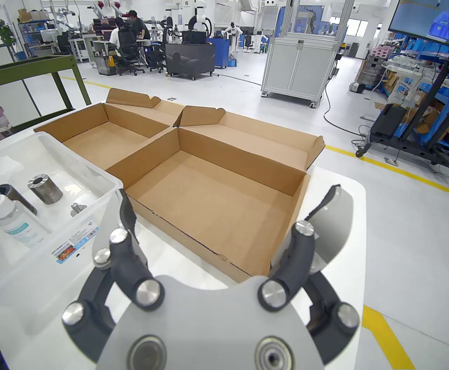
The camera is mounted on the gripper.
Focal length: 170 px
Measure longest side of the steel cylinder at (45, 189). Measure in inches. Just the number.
2.5

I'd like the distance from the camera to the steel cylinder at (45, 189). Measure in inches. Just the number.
12.0

